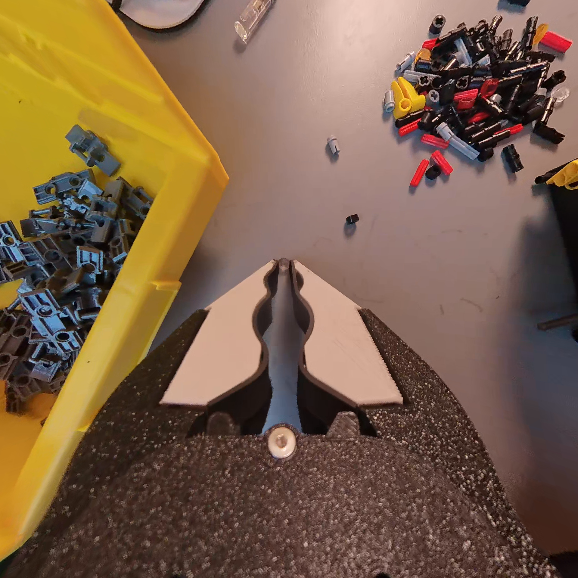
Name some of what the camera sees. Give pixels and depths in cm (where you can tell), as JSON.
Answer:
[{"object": "tiny clear round stud", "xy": [284, 261]}, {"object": "black stud", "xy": [352, 219], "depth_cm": 14.7}, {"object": "grey pin", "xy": [333, 144], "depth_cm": 14.7}]

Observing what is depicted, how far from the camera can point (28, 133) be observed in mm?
157

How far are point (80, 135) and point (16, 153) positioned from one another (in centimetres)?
4.9

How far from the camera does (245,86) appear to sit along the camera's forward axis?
0.153 meters

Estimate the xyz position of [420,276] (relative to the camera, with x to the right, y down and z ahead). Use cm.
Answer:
(8.2, -0.8, 15.1)

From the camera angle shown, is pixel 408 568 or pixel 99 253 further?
pixel 99 253

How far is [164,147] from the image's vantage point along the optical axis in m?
0.111

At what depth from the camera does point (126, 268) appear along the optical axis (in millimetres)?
107

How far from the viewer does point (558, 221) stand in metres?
0.146

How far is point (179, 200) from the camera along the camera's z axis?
105 millimetres

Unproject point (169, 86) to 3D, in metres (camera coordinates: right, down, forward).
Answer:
(-0.076, -0.129, 0.155)

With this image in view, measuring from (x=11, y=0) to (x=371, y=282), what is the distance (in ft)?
0.570

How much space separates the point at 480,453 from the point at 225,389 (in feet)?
0.205

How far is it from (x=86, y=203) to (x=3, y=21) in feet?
0.260

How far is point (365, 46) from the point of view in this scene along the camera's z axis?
0.487 ft

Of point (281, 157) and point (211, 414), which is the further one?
point (281, 157)

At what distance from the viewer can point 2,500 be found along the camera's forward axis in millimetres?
120

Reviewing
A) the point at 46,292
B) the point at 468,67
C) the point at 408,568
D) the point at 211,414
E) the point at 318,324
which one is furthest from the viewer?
the point at 468,67
